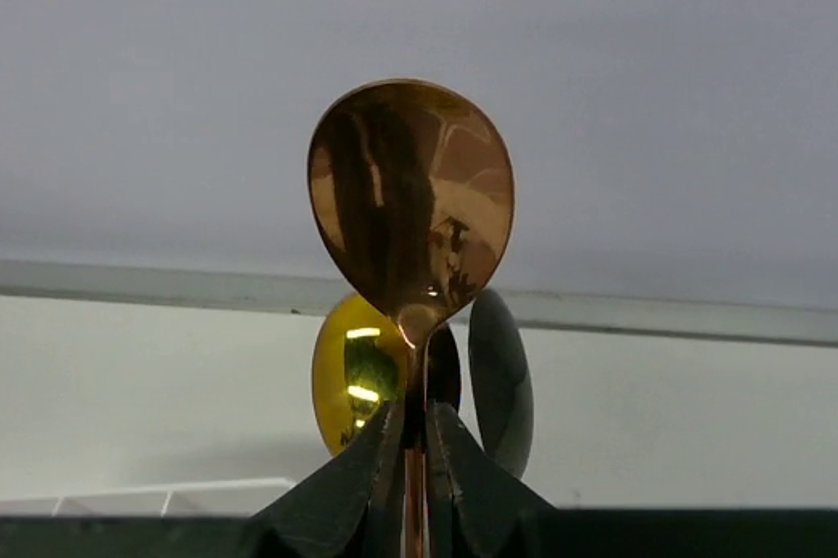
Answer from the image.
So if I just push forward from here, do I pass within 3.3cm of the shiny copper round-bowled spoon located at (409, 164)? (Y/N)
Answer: N.
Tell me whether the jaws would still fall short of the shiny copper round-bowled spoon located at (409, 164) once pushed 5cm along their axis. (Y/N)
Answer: N.
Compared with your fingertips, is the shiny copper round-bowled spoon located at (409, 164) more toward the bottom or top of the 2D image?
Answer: Top.
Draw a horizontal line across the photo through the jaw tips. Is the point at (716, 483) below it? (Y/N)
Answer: Y.
